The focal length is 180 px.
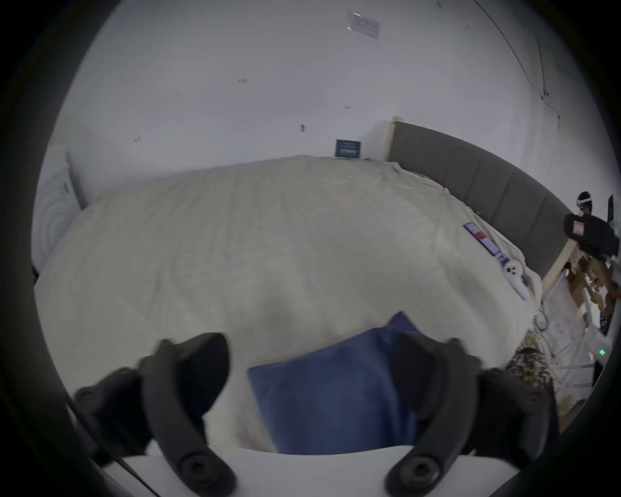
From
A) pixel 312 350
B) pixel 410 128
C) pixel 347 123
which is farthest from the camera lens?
pixel 347 123

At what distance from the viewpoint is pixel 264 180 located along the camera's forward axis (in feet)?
2.115

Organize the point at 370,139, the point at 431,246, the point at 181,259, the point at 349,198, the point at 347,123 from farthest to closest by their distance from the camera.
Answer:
the point at 370,139 → the point at 347,123 → the point at 349,198 → the point at 431,246 → the point at 181,259

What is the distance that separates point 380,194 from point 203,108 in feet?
3.159

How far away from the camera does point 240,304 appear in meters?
0.264

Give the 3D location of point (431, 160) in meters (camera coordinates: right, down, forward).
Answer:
(0.614, -0.450, 0.737)

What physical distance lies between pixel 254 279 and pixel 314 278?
0.104 m

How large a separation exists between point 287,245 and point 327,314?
167 millimetres

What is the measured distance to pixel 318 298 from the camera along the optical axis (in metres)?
0.288

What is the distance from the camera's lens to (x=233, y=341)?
21.9 centimetres

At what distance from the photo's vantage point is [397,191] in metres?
0.650

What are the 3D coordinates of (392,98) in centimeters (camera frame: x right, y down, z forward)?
(53.9, -99.8, 86.2)

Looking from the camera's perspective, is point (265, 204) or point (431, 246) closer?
point (431, 246)

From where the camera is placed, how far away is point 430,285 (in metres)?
0.322

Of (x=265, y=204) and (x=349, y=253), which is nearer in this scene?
(x=349, y=253)

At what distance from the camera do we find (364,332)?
0.791 ft

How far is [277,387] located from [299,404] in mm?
32

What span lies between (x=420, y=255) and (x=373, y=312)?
212 millimetres

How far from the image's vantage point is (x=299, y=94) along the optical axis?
0.762 meters

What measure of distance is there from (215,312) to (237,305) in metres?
0.036

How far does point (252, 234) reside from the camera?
0.391 metres

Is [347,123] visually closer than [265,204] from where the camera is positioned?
No

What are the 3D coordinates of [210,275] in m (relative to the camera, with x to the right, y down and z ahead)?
(-0.181, 0.047, 0.296)
